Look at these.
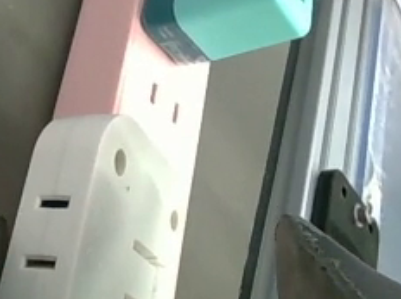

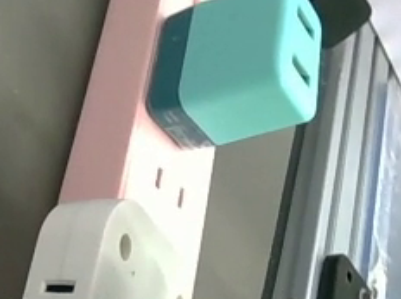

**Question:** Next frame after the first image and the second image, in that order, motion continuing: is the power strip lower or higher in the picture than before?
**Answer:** lower

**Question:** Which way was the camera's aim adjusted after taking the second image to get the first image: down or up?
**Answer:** down

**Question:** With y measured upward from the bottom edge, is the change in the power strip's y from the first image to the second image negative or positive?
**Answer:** negative

